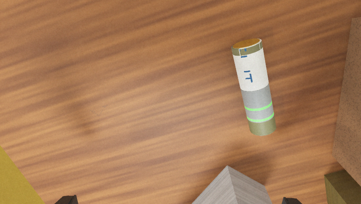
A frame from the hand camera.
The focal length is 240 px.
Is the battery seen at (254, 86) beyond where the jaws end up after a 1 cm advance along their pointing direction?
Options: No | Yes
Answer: Yes
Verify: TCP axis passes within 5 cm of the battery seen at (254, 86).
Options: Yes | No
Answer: No
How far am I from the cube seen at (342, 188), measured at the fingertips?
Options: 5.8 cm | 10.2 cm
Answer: 10.2 cm
